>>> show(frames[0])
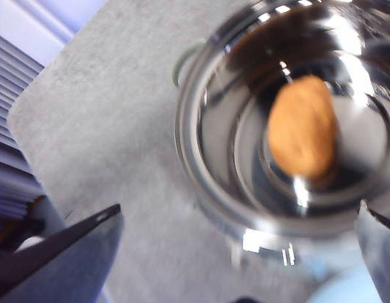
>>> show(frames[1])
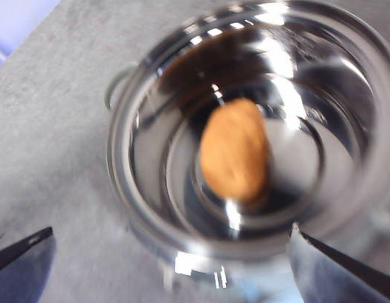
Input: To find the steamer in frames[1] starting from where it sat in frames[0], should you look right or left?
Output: left
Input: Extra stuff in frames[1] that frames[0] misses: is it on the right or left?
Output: right
